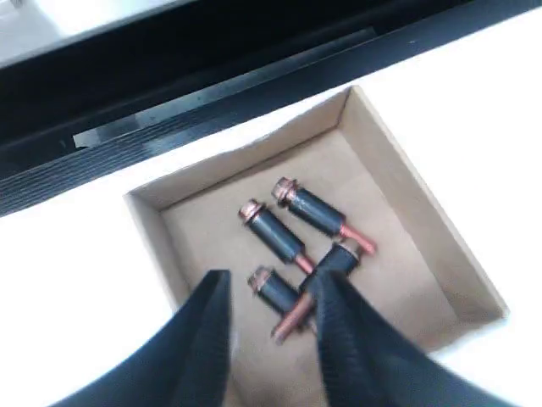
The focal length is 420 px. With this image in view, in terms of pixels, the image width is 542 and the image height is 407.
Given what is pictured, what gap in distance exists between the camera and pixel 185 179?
0.735ft

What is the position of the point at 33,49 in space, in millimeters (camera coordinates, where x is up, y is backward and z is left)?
(65, -203, 114)

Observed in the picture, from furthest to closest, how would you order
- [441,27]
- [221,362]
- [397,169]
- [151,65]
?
[441,27], [151,65], [397,169], [221,362]

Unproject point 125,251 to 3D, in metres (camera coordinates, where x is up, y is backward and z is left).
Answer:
(-0.037, -0.235, 0.081)

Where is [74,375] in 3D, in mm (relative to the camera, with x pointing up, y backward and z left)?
(-99, -221, 103)

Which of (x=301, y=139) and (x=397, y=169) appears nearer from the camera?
(x=397, y=169)

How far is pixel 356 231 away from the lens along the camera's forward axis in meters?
0.234

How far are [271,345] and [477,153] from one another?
16.4 centimetres

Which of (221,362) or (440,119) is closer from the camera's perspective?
(221,362)

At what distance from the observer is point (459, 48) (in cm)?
27.1

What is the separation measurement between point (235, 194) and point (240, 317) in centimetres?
6.8

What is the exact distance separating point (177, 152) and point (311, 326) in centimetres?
12.6

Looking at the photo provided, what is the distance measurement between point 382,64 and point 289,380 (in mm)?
200

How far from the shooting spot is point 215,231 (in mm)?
237

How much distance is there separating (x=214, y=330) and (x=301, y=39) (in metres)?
0.228

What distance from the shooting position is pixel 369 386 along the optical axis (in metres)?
0.065

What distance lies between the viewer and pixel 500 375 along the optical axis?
22.5 cm

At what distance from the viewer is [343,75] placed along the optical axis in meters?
0.274

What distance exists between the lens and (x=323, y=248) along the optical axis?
235 mm

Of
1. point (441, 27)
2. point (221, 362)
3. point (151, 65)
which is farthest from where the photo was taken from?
point (441, 27)

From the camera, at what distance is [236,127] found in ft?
0.844

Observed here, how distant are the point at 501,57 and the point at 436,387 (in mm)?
263
